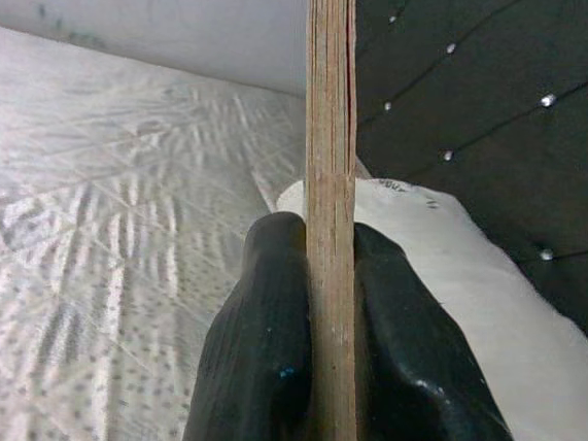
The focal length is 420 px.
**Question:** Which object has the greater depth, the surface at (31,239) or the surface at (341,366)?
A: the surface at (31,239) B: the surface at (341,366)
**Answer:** A

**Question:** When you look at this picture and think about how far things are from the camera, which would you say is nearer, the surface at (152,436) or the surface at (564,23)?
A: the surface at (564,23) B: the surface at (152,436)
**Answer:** B

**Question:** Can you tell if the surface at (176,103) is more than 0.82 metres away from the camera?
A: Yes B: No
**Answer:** A

